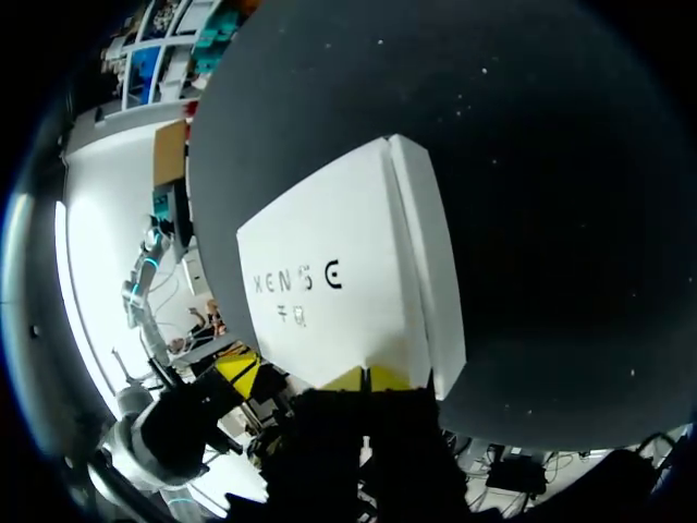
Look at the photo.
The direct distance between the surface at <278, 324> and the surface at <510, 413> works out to 7.9 inches.
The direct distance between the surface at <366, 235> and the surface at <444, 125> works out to 3.2 inches.
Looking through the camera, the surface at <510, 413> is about 5.1 inches away.
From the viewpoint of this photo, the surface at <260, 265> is 6.9 inches away.
